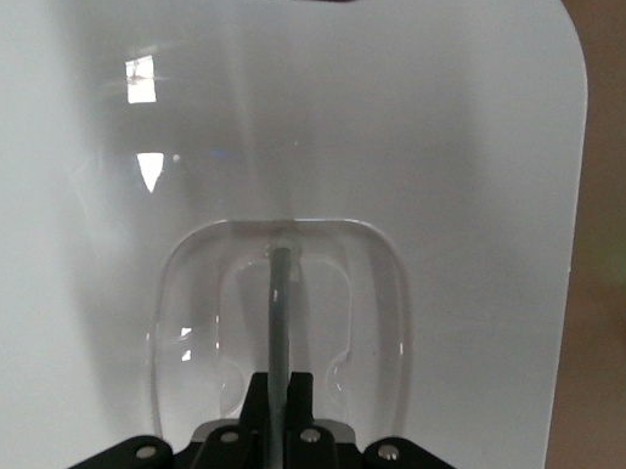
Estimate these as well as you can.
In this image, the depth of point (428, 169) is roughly 19.7 centimetres.
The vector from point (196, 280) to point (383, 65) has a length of 11.3 centimetres.
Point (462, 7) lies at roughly 18.0 centimetres from the camera.
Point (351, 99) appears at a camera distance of 18.6 centimetres.
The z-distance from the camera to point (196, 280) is 18.9 centimetres.
